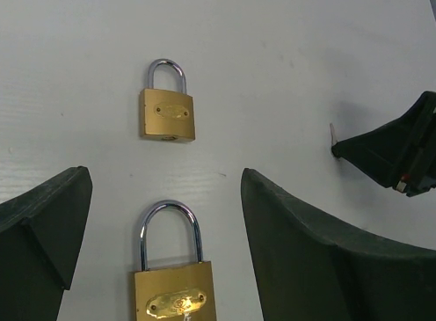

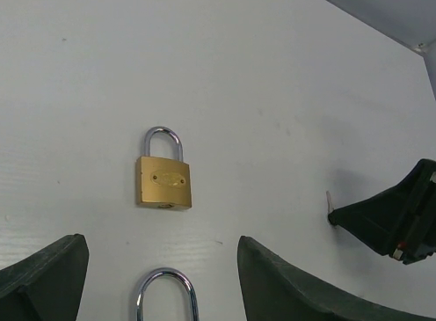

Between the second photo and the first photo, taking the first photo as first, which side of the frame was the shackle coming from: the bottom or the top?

the top

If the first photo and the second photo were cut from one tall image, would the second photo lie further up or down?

up

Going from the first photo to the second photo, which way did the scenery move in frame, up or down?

down

